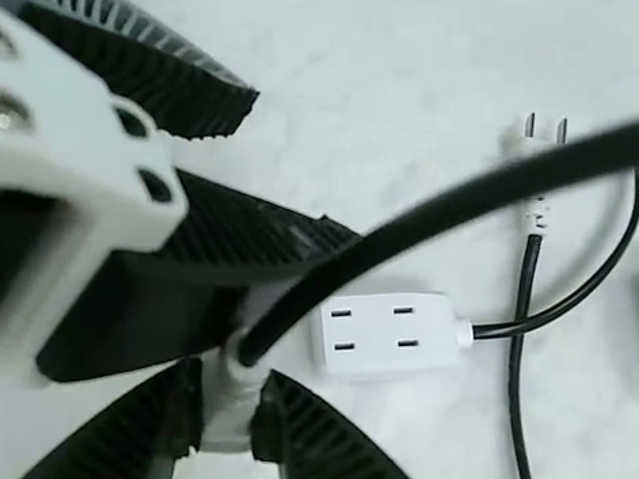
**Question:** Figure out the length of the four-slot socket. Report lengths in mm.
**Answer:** 57

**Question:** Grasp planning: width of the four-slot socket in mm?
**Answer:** 29

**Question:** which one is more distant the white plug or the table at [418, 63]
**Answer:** table

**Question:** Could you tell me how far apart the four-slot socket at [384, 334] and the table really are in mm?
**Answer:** 142

